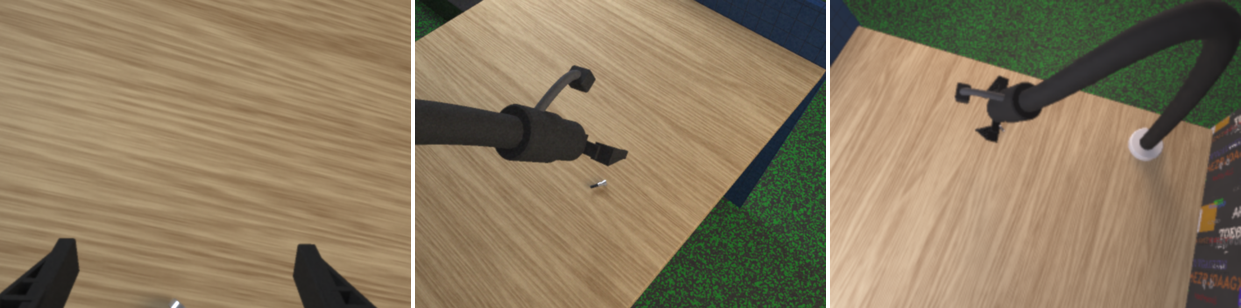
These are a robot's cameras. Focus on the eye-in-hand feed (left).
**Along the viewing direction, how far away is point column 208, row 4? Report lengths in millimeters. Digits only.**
278

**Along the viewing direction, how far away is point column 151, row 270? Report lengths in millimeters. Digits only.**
222

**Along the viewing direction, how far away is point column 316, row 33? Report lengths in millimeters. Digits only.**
298

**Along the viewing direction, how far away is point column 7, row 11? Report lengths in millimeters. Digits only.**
237

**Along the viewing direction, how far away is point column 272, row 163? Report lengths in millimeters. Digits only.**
261

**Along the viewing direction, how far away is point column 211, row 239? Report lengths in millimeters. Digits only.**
236

